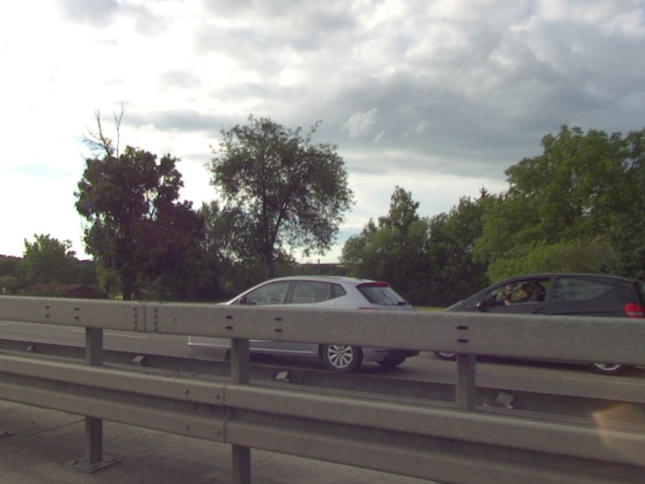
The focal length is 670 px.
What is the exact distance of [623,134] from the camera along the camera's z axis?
161 feet

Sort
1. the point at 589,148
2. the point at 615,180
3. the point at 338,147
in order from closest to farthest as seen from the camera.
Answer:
the point at 338,147
the point at 589,148
the point at 615,180

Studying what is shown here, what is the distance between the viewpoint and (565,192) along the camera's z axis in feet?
161

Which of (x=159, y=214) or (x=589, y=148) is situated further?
(x=589, y=148)

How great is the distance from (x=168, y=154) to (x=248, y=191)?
4.37 metres

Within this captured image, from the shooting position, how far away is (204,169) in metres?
22.8

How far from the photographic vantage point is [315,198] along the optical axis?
21726mm

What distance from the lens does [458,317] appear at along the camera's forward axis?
10.5ft

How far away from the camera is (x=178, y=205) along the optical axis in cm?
2528

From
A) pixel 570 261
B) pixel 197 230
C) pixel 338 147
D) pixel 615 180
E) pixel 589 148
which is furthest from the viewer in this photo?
pixel 615 180

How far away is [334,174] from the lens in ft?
69.5

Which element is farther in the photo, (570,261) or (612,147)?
(612,147)

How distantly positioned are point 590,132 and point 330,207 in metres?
30.0

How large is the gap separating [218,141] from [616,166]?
32.7 m

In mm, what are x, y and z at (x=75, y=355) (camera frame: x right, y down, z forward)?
(-4157, 1859, 10760)

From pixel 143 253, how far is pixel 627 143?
3573cm

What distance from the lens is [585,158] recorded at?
48.6 meters

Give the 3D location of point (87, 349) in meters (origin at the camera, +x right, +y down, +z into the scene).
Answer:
(-4.28, 1.91, 11.63)

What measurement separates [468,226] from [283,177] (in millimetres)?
63027

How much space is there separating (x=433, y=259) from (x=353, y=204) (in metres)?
60.6

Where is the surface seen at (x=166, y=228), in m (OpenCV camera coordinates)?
(-6.54, -0.57, 27.33)

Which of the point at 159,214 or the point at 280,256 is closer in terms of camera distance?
the point at 280,256

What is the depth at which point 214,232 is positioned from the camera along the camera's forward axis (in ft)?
77.8
